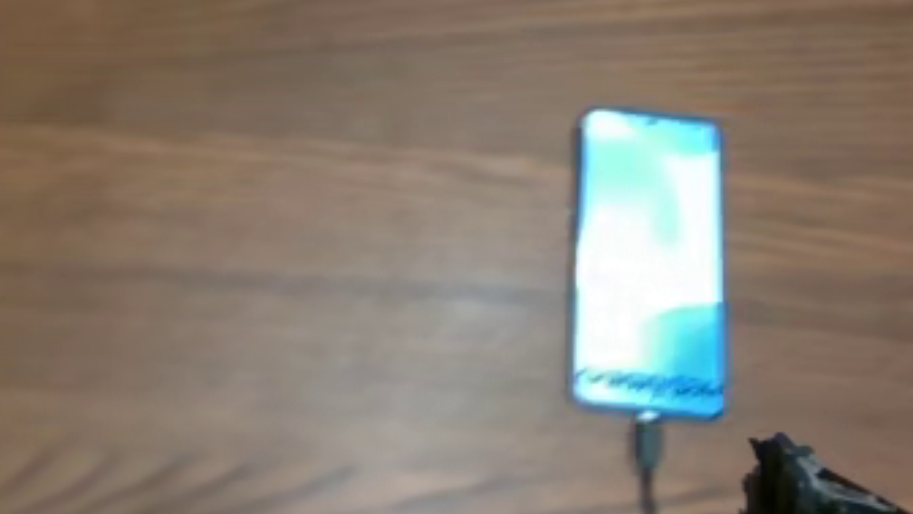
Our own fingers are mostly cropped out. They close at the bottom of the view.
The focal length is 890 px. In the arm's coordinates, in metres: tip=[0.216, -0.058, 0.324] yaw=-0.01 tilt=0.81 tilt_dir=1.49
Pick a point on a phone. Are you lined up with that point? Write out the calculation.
Phone: pixel (650, 267)
Spot straight below the gripper: (271, 505)
Error right in the image ≈ 0.190 m
Error up in the image ≈ 0.115 m
Image right, in the arm's axes = (cos(yaw), sin(yaw)) = (cos(-0.01), sin(-0.01)) = (1.000, -0.010)
Image up, in the arm's axes = (-sin(yaw), cos(yaw)) = (0.010, 1.000)
Move = error right × image right + error up × image up = 0.190 × (1.000, -0.010) + 0.115 × (0.010, 1.000) = (0.191, 0.113) m
Goal = tip + move = (0.216, -0.058) + (0.191, 0.113) = (0.407, 0.055) m
Distance to move = √(0.191² + 0.113²) = 0.222 m
Lined up (within 0.02 m)? 0.222 ≥ 0.02, so no
